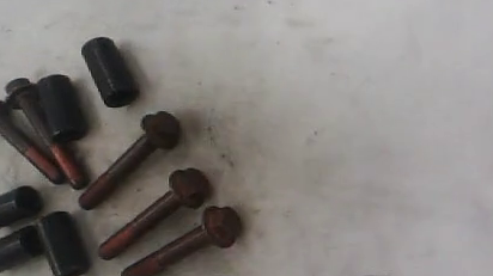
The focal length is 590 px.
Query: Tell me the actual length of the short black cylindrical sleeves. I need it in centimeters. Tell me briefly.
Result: Estimated 3.8 cm.
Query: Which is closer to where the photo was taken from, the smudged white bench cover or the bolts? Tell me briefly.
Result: The nearer one is the smudged white bench cover.
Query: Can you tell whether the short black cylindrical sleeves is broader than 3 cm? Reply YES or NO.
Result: NO.
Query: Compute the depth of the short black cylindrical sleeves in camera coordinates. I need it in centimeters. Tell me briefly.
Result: Maybe 30.2 cm.
